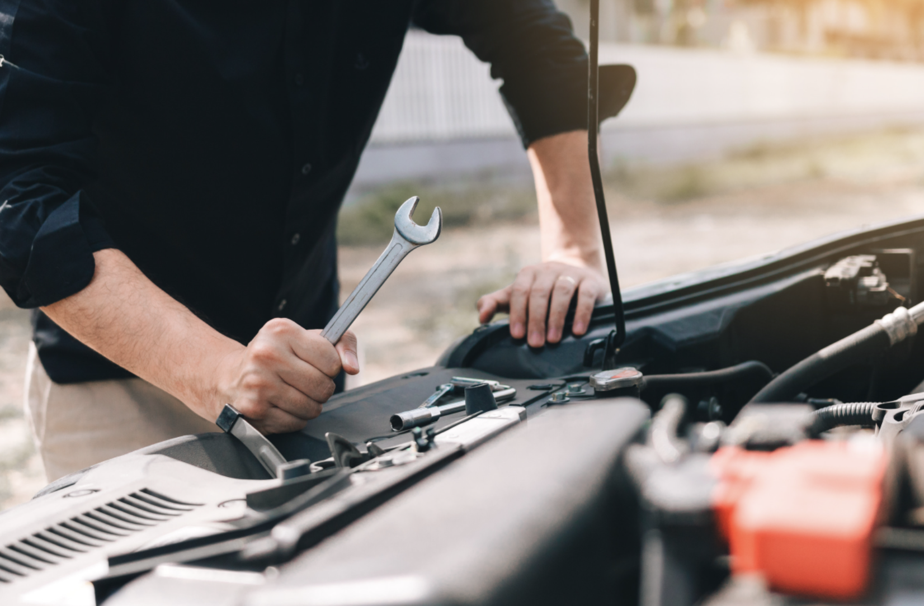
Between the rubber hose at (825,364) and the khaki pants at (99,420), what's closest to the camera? rubber hose
